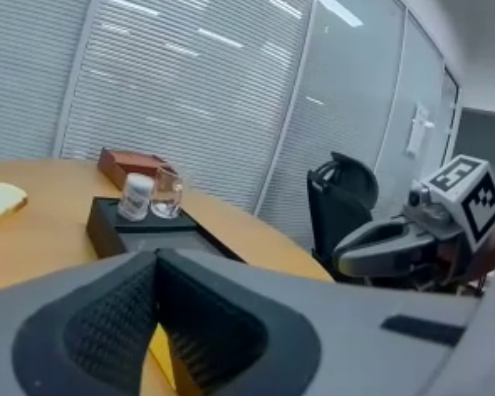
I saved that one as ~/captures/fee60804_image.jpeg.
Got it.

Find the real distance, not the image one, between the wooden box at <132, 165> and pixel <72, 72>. 46.2 centimetres.
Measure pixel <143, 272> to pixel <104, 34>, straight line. 104.9 centimetres.
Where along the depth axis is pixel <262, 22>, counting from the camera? 110.5 centimetres.
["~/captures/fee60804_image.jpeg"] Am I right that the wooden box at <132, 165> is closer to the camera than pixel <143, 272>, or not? No.
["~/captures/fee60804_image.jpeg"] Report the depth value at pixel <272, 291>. 8.9 centimetres.
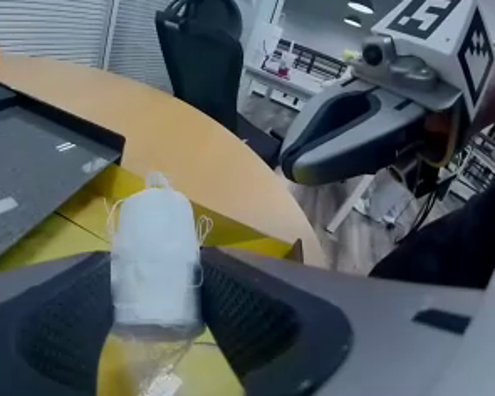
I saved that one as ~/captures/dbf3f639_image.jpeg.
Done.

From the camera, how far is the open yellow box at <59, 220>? 18.8 centimetres.
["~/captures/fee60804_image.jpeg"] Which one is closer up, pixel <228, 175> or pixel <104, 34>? Pixel <104, 34>.
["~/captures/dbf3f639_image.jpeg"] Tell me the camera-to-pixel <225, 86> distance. 72.5 centimetres.
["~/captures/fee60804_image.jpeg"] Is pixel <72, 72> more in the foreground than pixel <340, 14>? Yes.
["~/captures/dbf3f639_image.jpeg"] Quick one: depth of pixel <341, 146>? 18.0 centimetres.
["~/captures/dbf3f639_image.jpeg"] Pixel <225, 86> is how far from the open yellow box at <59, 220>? 65.7 centimetres.
